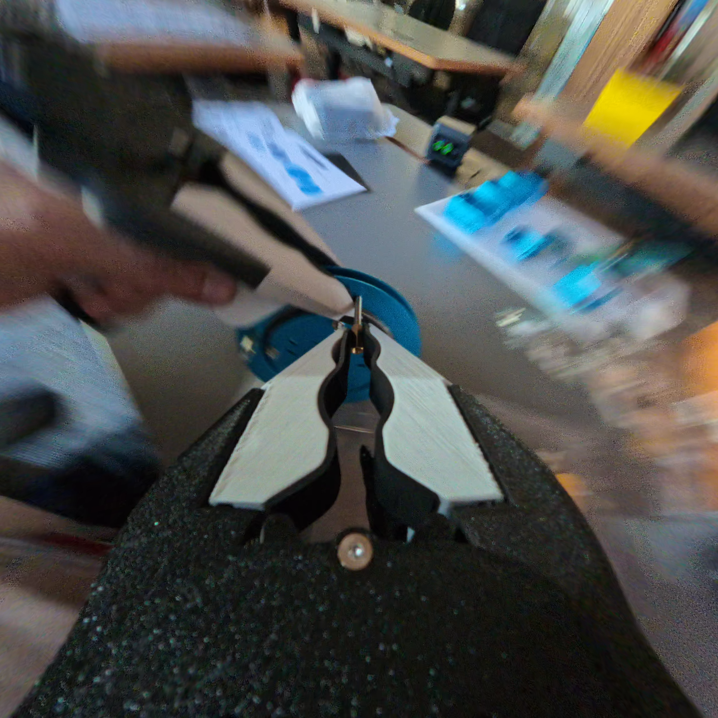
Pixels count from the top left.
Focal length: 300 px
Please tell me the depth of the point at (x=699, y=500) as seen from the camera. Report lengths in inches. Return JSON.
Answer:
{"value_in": 10.9}
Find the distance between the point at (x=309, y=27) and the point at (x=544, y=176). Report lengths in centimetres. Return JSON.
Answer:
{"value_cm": 153.0}
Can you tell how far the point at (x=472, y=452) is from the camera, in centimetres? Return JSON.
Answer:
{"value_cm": 7.3}
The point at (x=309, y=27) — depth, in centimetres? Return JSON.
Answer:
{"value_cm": 166.5}
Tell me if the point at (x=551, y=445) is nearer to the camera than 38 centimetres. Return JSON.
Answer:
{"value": true}
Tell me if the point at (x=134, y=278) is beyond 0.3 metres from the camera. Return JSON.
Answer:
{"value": false}
